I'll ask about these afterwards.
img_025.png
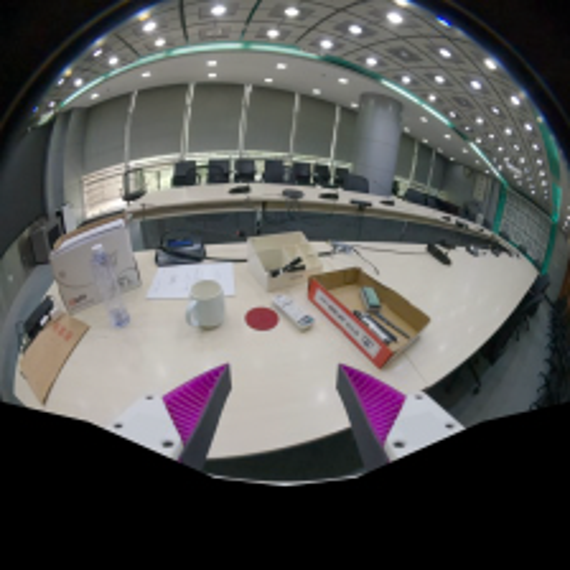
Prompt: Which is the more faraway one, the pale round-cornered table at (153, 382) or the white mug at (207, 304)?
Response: The white mug

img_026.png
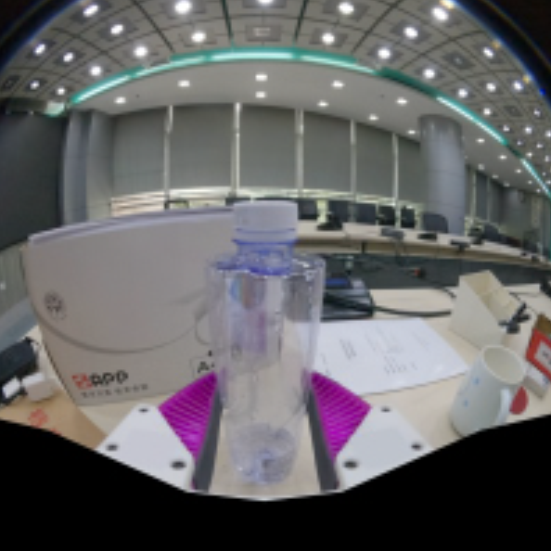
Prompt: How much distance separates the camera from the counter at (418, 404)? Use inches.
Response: About 9.7 inches

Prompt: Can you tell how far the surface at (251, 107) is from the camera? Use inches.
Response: About 162.7 inches

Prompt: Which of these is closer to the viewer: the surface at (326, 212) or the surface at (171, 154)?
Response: The surface at (171, 154)

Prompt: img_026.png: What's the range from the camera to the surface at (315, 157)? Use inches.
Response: About 189.5 inches

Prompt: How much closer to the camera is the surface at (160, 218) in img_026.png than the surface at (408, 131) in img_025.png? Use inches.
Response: 191.5 inches

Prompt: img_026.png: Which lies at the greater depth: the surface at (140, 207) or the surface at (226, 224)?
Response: The surface at (140, 207)

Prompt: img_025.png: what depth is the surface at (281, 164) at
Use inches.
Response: About 185.4 inches

